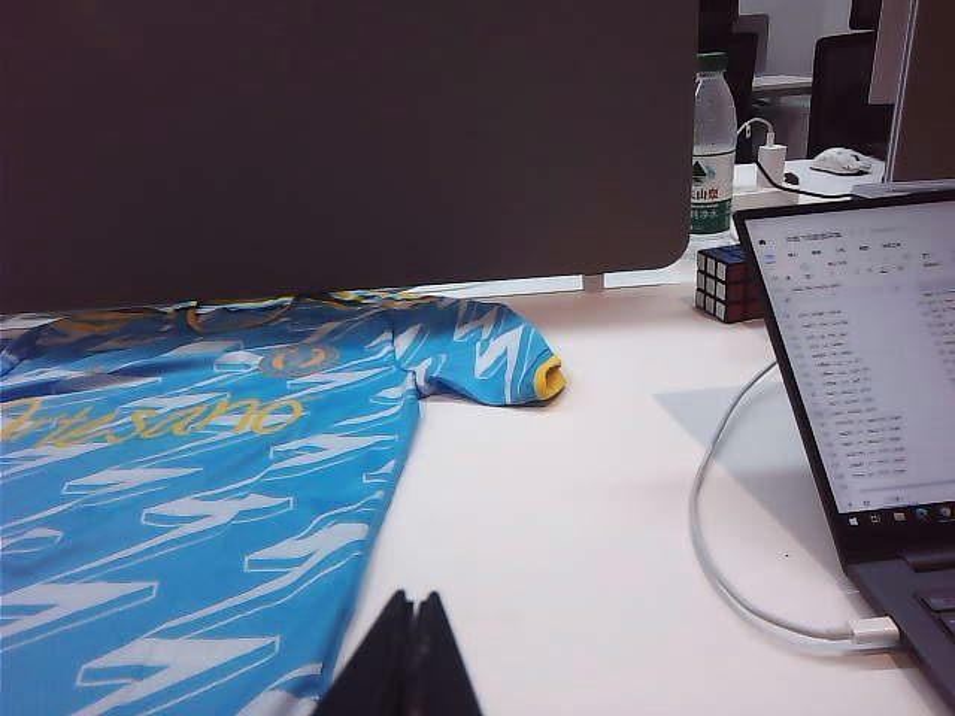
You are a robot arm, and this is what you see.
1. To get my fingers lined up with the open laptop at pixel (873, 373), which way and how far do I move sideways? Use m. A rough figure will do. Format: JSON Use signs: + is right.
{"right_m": 0.21}
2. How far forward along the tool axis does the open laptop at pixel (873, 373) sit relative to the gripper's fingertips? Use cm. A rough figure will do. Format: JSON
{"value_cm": 25}
